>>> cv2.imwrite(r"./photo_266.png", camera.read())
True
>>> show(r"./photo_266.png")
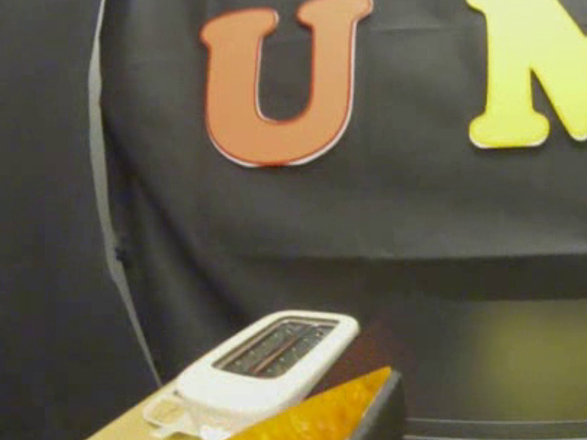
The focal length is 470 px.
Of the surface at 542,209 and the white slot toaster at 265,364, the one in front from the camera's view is the white slot toaster at 265,364.
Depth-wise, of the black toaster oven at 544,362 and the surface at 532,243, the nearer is the black toaster oven at 544,362.
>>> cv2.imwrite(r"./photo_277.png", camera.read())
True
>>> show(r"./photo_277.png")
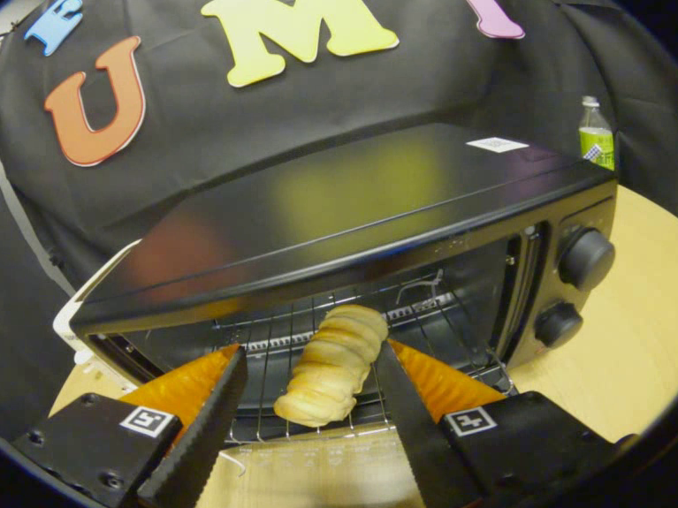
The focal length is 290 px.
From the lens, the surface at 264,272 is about 10.7 centimetres away.
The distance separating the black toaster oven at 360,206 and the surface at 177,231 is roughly 13.9 centimetres.
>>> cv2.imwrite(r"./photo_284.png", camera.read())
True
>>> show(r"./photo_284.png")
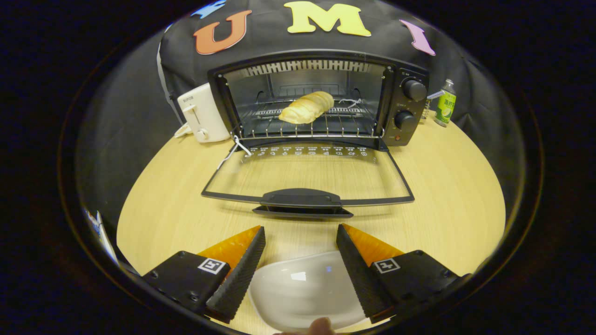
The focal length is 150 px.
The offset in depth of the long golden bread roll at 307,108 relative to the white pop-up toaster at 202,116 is -5.3 centimetres.
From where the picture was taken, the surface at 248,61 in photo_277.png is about 39.7 centimetres away.
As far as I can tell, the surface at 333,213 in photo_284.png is 15.0 centimetres from the camera.
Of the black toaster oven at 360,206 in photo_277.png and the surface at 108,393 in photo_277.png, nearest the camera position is the black toaster oven at 360,206 in photo_277.png.
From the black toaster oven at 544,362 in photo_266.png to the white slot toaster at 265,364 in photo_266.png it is 24.8 centimetres.
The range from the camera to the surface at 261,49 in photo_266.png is 76.1 centimetres.
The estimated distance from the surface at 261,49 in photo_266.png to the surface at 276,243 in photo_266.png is 36.0 centimetres.
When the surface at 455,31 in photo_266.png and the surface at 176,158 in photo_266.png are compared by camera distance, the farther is the surface at 176,158 in photo_266.png.
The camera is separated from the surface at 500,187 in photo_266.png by 59.5 centimetres.
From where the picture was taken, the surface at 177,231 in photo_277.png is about 18.8 centimetres away.
